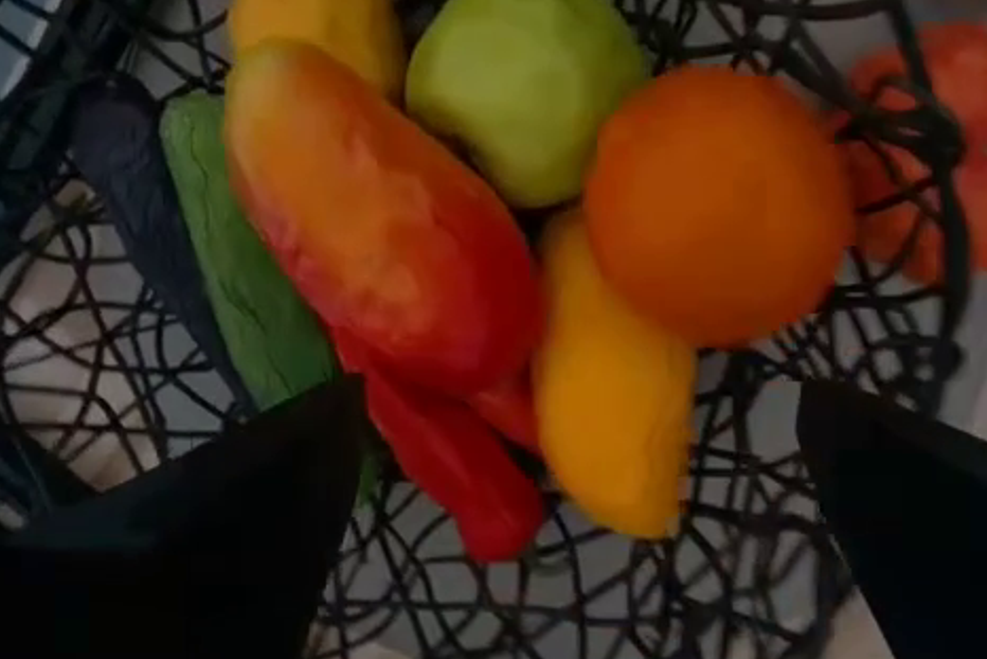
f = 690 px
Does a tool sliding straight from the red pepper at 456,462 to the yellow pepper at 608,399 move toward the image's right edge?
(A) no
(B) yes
B
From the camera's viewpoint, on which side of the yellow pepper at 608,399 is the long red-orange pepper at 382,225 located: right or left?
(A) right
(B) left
B
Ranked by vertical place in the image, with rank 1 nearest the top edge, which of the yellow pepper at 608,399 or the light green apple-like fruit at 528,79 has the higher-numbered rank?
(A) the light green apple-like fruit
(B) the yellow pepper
B
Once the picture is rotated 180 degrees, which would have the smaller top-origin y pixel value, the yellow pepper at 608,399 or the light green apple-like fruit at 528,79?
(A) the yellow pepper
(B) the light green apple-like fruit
A
